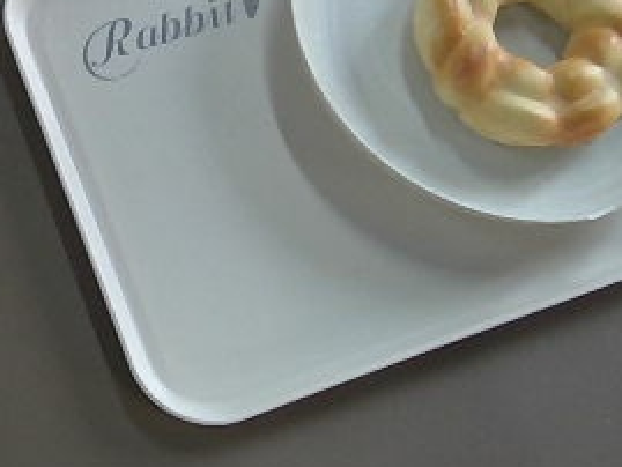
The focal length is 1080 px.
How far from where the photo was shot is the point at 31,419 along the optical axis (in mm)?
413

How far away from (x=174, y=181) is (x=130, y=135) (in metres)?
0.028

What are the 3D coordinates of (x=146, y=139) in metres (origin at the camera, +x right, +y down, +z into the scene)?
(-0.070, -0.040, 0.456)

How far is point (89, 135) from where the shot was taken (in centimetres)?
45.1

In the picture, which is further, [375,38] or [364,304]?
[375,38]

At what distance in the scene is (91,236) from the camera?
0.434 m

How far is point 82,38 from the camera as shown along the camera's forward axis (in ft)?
1.521

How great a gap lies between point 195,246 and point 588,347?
0.170m

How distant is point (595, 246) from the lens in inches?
19.11

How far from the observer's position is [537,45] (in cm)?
50.4

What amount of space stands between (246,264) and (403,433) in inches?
3.66

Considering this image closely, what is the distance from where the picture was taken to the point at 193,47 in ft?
1.556

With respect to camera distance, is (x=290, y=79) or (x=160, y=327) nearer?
(x=160, y=327)

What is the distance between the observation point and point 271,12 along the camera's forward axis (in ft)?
1.600

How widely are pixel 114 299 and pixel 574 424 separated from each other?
0.641ft

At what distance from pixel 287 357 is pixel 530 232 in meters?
0.121

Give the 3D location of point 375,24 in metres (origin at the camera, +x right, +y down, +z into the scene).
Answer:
(0.028, -0.094, 0.492)

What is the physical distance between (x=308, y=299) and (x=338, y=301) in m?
0.013

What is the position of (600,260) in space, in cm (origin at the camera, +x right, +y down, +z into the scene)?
(12.2, 1.1, 48.3)

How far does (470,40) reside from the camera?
46.9 centimetres
